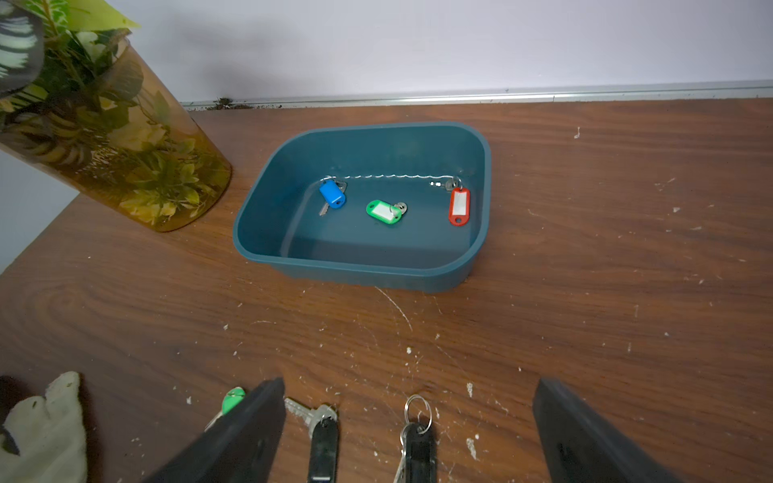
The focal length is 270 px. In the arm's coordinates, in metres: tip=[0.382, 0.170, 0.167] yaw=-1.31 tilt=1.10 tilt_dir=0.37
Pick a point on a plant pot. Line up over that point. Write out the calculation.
Plant pot: at (167, 179)
Going straight down, the gripper lands at: (439, 428)
Offset right in the picture ≈ -0.333 m
Offset up in the picture ≈ 0.259 m
Picture right, in the arm's axes = (cos(yaw), sin(yaw)) = (cos(-1.31), sin(-1.31)) = (0.258, -0.966)
Picture up, in the arm's axes = (-sin(yaw), cos(yaw)) = (0.966, 0.258)
Move = offset right × picture right + offset up × picture up = -0.333 × (0.258, -0.966) + 0.259 × (0.966, 0.258) = (0.164, 0.389) m
New position = tip + move = (0.382, 0.170) + (0.164, 0.389) = (0.546, 0.559) m
Distance to move = √(0.164² + 0.389²) = 0.422 m
Lined up already (within 0.02 m)? 0.422 ≥ 0.02, so no
